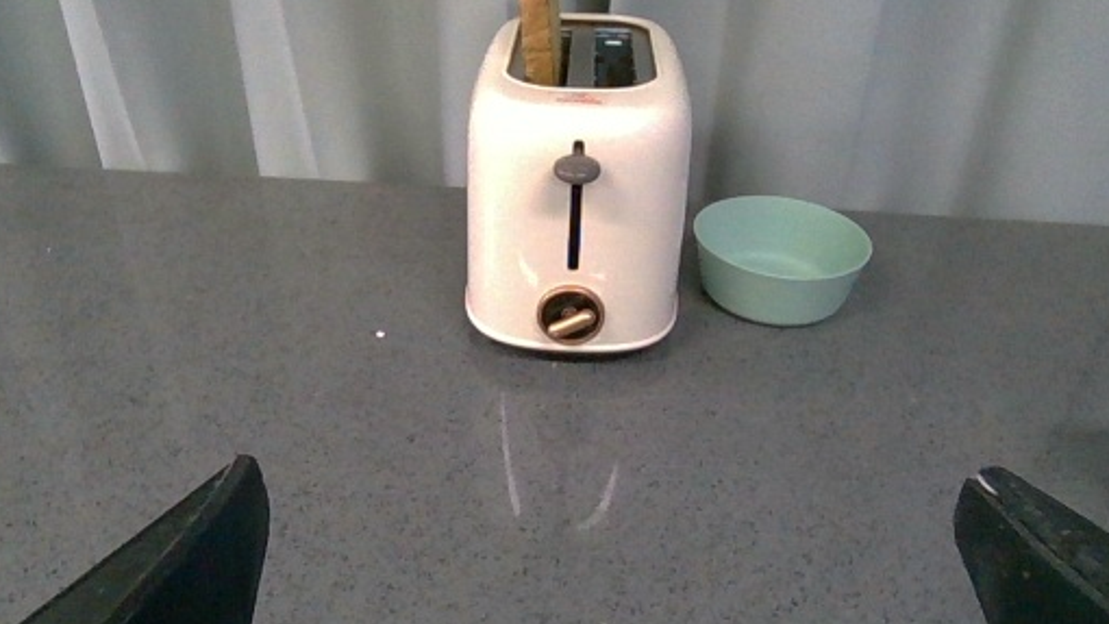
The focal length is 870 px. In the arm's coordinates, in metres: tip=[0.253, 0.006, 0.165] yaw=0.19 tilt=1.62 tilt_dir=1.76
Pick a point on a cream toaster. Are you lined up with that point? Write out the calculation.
Cream toaster: at (575, 166)
Spot straight below the gripper: below the image
Gap right in the image ≈ 0.018 m
Gap up in the image ≈ 0.349 m
Image right, in the arm's axes = (cos(yaw), sin(yaw)) = (cos(0.19), sin(0.19)) = (0.982, 0.189)
Image up, in the arm's axes = (-sin(yaw), cos(yaw)) = (-0.189, 0.982)
Move = gap right × image right + gap up × image up = 0.018 × (0.982, 0.189) + 0.349 × (-0.189, 0.982) = (-0.048, 0.346) m
New position = tip + move = (0.253, 0.006) + (-0.048, 0.346) = (0.205, 0.352) m
Length of the move = √((-0.048)² + 0.346²) = 0.349 m
Lined up (within 0.02 m)? 0.349 ≥ 0.02, so no
